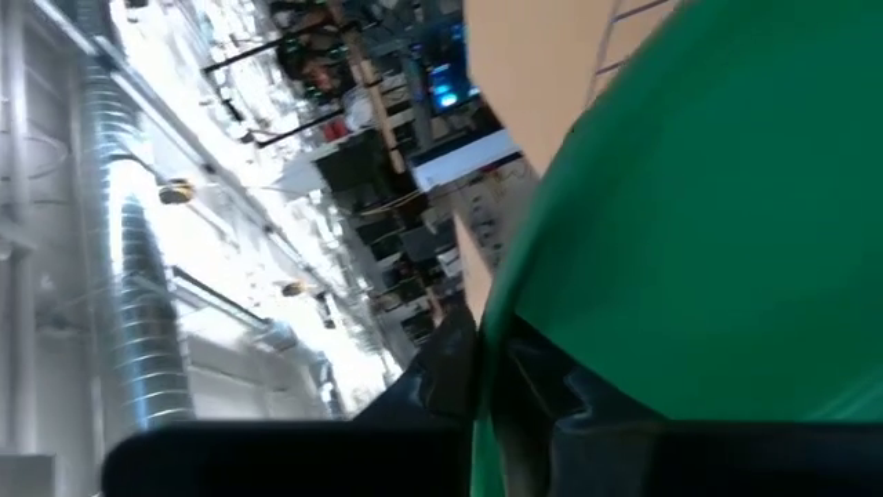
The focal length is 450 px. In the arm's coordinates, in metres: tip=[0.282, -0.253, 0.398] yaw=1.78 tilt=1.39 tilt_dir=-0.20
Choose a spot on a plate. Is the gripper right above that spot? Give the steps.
Plate: pixel (716, 235)
Where the gripper would land: (837, 156)
Offset right in the image ≈ 0.007 m, after correcting for the viewing angle (in raw pixels, the point is left of the landing spot)
Offset up in the image ≈ -0.014 m
Image right, in the arm's axes = (cos(yaw), sin(yaw)) = (cos(1.78), sin(1.78)) = (-0.208, 0.978)
Image up, in the arm's axes = (-sin(yaw), cos(yaw)) = (-0.978, -0.208)
Move = offset right · image right + offset up · image up = 0.007 · (-0.208, 0.978) + (-0.014) · (-0.978, -0.208) = (0.012, 0.010) m
Target = tip + move = (0.282, -0.253) + (0.012, 0.010) = (0.294, -0.243) m
Length of the move = √(0.012² + 0.010²) = 0.016 m
Lined up (within 0.02 m)? 0.016 < 0.02, so yes
